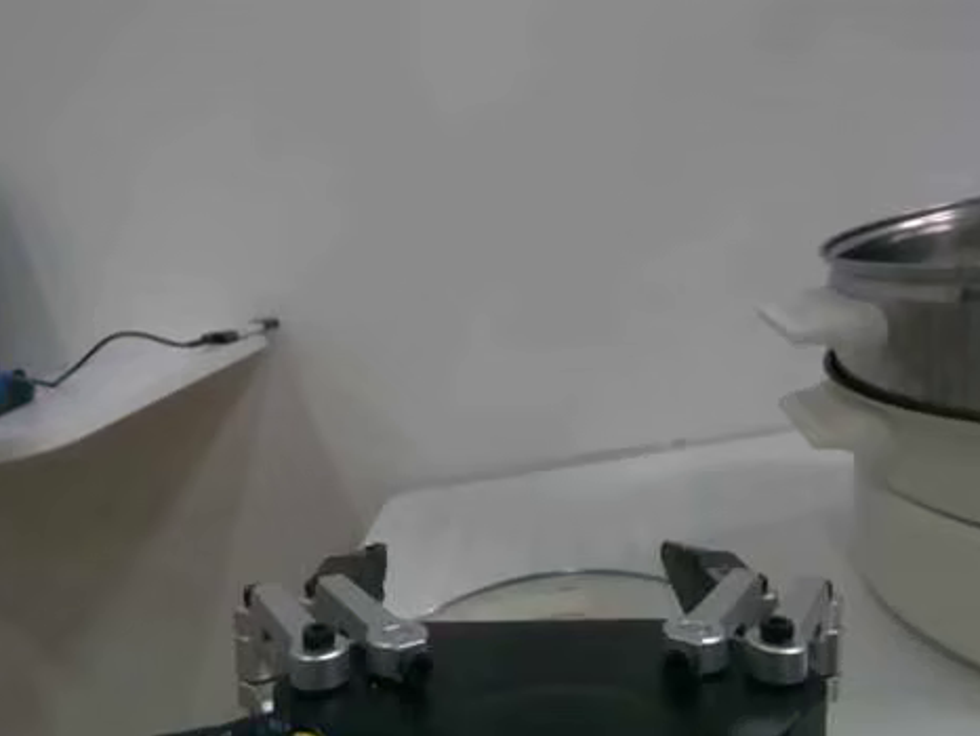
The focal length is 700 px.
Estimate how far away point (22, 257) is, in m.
0.787
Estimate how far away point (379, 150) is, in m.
0.709
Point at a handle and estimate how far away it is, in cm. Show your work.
Location: (823, 318)
Opposite edges: (764, 318), (884, 318)
Size in the image = 884 - 764 = 120 px
Physical size ~ 6.4 cm
Distance = focal length * physical size / size in the image = 700 * 6.4 / 120 = 37.3 cm
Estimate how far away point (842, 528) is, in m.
0.527
